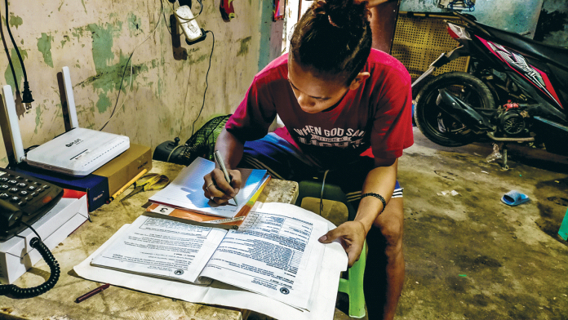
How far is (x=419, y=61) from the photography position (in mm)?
4324

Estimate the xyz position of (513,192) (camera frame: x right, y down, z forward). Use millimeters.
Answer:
(1538, 216, 2355)

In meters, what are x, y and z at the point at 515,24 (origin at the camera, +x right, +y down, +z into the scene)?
(2.60, -1.52, 3.96)

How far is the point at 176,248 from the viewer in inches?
28.6

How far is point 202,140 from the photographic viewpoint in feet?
5.84

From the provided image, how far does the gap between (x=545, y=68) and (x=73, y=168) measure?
9.25ft

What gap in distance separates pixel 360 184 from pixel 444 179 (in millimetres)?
1632

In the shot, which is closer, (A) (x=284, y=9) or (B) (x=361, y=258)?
(B) (x=361, y=258)

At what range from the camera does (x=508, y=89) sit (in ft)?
9.95

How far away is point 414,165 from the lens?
2846 millimetres

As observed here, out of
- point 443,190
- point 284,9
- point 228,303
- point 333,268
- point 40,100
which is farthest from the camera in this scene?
point 284,9

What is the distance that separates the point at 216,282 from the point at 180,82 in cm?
140

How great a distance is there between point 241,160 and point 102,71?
1.91 ft

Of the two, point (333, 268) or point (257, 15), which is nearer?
point (333, 268)

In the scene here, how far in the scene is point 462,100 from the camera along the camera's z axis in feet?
9.75

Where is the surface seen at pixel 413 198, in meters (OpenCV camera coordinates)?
(0.85, 0.26, 2.32)

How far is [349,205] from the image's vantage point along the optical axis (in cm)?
129

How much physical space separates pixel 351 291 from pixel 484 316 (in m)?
0.67

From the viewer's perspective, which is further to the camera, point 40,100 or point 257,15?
point 257,15

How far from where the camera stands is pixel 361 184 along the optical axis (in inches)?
50.6

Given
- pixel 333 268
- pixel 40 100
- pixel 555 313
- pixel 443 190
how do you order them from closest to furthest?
1. pixel 333 268
2. pixel 40 100
3. pixel 555 313
4. pixel 443 190

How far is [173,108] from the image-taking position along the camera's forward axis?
1.81 metres

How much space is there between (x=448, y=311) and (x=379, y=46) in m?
3.32
